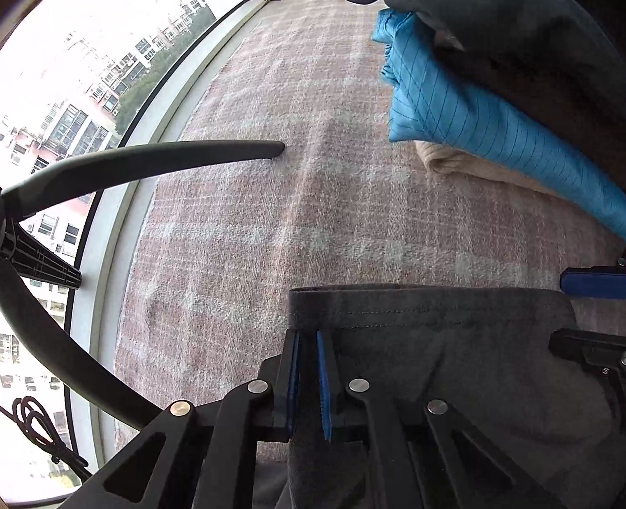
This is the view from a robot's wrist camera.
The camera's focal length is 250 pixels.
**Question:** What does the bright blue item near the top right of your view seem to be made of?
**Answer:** Fabric

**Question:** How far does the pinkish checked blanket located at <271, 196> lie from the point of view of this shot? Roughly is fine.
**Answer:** About 203 millimeters.

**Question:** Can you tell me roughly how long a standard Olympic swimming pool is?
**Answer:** 50 metres

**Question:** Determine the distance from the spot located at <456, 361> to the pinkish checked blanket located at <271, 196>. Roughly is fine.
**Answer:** About 179 millimeters.

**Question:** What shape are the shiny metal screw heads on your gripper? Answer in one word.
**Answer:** Round

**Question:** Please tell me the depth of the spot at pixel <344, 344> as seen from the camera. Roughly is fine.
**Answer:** About 119 millimeters.

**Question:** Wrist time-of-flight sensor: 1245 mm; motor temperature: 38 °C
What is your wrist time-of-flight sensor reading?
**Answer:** 1245 mm

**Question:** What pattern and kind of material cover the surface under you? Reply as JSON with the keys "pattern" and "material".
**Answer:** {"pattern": "checked", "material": "fabric"}

